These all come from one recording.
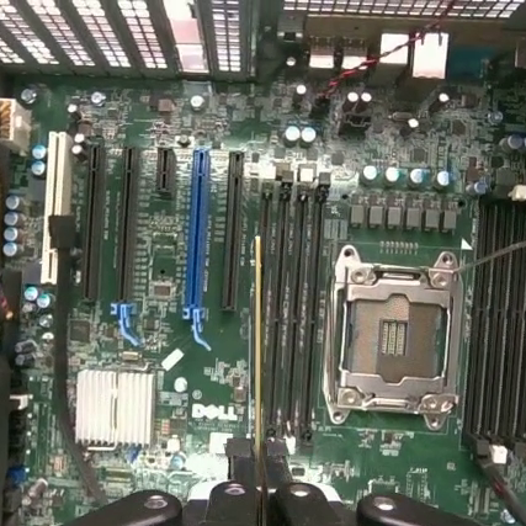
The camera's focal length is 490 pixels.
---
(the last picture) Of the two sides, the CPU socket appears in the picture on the right.
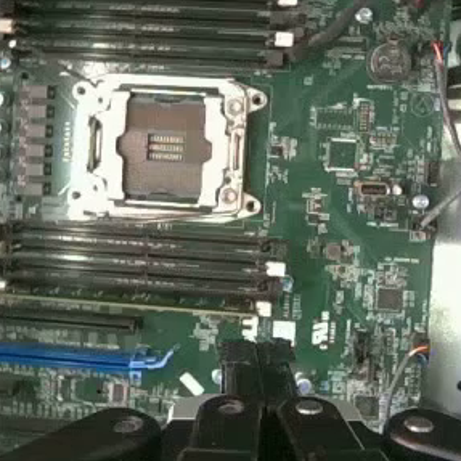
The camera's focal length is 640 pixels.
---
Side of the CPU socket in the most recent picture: left.
